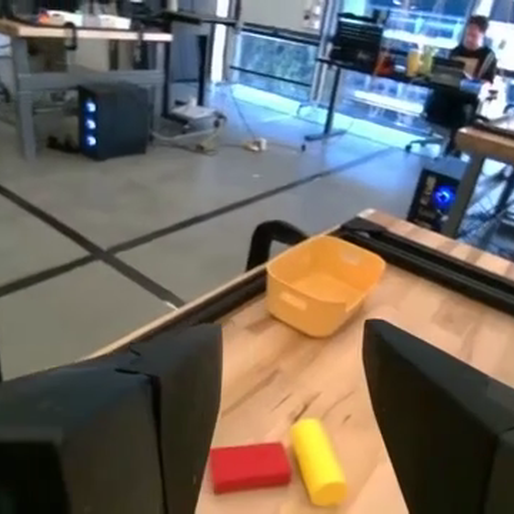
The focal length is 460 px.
Using camera axes x right, y down, z forward, what displacement in centimeters would take the gripper's fingertips to the yellow cylinder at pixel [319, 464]?
(4.3, 13.5, 24.1)
